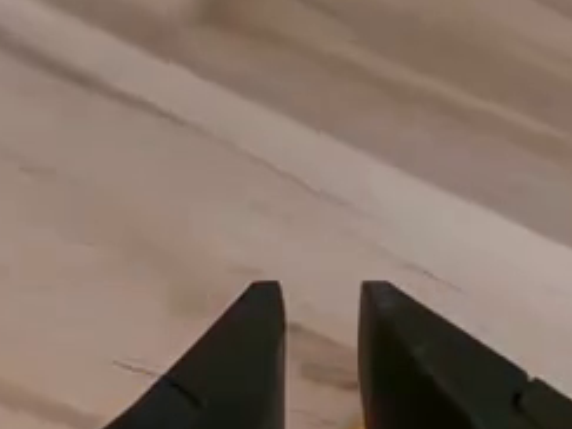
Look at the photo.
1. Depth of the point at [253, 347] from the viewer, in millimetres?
82 millimetres
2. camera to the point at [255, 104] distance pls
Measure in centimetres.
16.4 centimetres
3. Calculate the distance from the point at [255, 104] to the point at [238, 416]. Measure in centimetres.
10.5 centimetres
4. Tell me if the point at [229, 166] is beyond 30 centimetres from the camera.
no
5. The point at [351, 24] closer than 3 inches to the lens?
no
